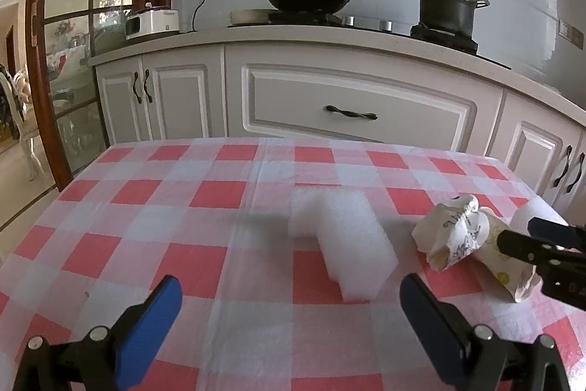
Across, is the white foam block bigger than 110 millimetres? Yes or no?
no
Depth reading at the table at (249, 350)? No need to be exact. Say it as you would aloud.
one hundred fifty millimetres
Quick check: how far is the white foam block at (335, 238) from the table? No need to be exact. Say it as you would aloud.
ninety-four millimetres
